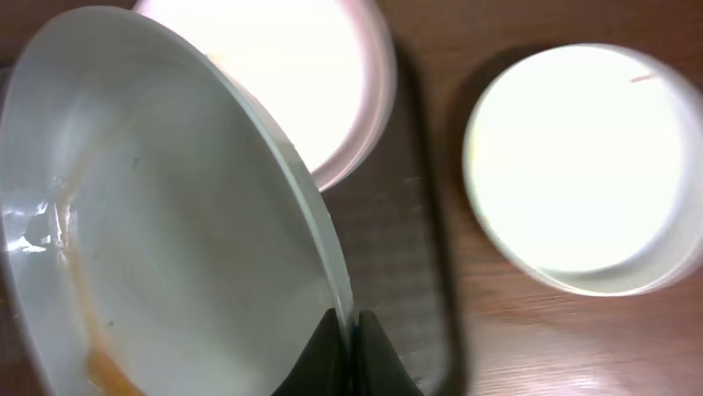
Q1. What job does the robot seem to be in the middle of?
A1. It seems to be moving a used dish, perhaps to clear the table.

Q2. What left-right and up-down translation of the end effector aligns it with the plate at pixel <165, 220>, leaving depth alone?
A2. 3 inches left / 0 inches up

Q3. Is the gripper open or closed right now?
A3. The gripper is closed, pinching the rim of a dish.

Q4. depth from camera for the plate at pixel <165, 220>
A4. 5 inches

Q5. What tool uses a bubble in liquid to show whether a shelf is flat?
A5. A spirit level

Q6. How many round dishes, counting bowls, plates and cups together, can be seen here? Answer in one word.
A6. Three

